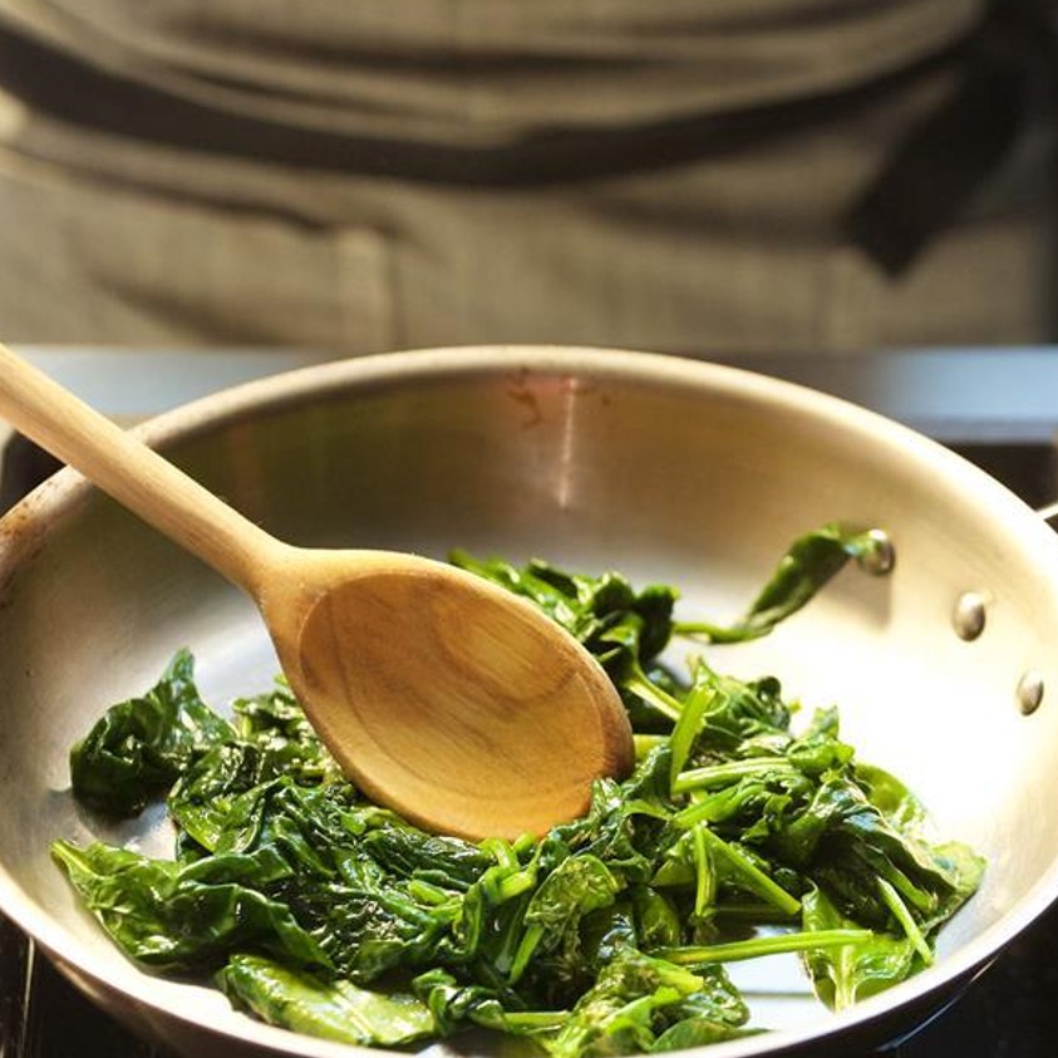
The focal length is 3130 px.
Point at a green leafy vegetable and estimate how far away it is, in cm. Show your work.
Location: (527, 901)
Endpoints: (68, 874), (972, 852)
Size in pixels = sqrt((972 - 68)^2 + (874 - 852)^2) = 904 px
Physical size: about 19.7 cm
Depth = focal length * physical size / size in pixels = 3130 * 19.7 / 904 = 68.2 cm
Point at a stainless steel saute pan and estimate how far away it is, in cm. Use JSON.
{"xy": [587, 498], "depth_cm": 77.3}
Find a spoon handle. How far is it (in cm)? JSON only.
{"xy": [53, 419], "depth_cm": 68.4}
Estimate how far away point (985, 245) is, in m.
0.926
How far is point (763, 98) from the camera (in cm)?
89.6
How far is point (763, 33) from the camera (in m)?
0.884
